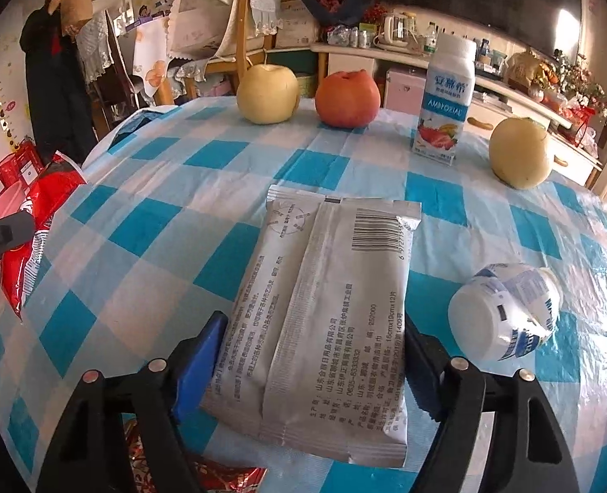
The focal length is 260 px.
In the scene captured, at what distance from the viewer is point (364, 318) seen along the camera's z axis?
97mm

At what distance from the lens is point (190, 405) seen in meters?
0.065

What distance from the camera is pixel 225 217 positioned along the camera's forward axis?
183 millimetres

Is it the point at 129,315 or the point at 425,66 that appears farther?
the point at 425,66

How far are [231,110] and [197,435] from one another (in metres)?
0.395

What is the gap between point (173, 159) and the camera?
25.1cm

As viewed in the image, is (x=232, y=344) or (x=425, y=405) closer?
(x=425, y=405)

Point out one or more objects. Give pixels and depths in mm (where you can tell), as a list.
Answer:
- red apple (348, 99): 241 mm
- red wrapper (220, 484)
- person (58, 78)
- crushed white yoghurt bottle (506, 309): 91 mm
- silver foil packet (325, 315): 100 mm
- upright yoghurt bottle (446, 99): 181 mm

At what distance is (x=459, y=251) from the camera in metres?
0.154

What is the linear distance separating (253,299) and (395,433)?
8.1 cm

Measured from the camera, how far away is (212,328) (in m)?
0.095

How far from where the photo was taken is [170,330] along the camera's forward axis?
0.126 metres

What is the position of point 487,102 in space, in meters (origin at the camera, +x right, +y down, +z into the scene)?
(0.905, -0.711, 0.866)

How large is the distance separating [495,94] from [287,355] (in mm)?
1486

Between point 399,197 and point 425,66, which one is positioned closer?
point 399,197

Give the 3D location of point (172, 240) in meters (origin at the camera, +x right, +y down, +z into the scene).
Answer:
(-0.097, -0.005, 0.171)

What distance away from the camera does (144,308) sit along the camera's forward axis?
0.134 metres

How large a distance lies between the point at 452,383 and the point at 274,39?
5.586 ft
